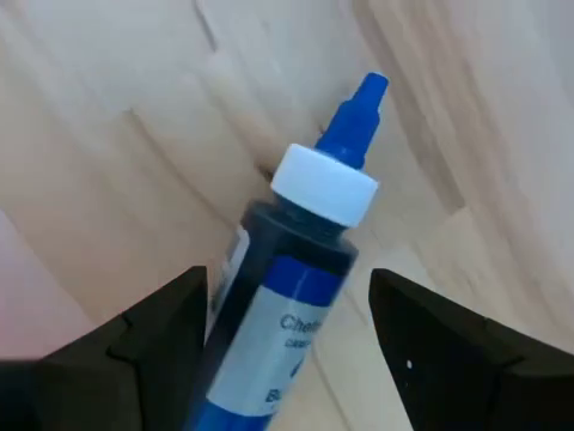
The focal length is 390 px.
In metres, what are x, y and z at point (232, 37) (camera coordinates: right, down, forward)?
(-0.017, -0.054, 0.118)

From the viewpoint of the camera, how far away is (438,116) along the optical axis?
0.132 m

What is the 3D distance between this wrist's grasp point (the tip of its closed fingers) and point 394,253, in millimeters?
48

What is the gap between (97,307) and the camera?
0.426 ft

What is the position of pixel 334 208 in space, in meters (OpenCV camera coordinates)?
(0.011, -0.002, 0.095)

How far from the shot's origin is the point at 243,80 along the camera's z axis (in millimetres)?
121

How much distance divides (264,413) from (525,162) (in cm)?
11.8

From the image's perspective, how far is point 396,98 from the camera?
12.9 cm

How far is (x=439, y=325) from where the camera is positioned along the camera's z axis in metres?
0.076

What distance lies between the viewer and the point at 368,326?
0.146m

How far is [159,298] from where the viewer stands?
8.1cm

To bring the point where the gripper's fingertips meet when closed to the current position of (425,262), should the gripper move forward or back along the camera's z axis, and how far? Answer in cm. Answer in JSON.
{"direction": "forward", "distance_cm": 3.3}

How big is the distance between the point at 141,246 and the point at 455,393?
0.325ft

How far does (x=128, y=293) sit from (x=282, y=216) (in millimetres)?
69

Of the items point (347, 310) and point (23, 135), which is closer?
point (23, 135)

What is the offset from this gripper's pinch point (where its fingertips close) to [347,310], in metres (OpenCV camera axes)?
(0.020, 0.015, 0.034)

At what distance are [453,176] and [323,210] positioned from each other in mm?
65

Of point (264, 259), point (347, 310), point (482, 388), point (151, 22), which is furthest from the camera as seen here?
point (347, 310)

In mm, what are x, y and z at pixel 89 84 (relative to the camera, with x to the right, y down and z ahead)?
(-61, -40, 115)

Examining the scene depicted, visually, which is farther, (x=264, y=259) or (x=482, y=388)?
(x=264, y=259)

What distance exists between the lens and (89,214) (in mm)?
123

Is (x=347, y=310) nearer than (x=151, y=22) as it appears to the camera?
No

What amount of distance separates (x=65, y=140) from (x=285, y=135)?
0.229 ft

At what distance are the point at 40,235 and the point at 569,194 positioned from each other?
183 millimetres

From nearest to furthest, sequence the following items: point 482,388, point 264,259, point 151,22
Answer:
point 482,388
point 264,259
point 151,22

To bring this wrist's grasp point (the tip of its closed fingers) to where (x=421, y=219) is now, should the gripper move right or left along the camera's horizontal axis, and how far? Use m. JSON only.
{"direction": "right", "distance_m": 0.045}

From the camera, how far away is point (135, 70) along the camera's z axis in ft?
0.380
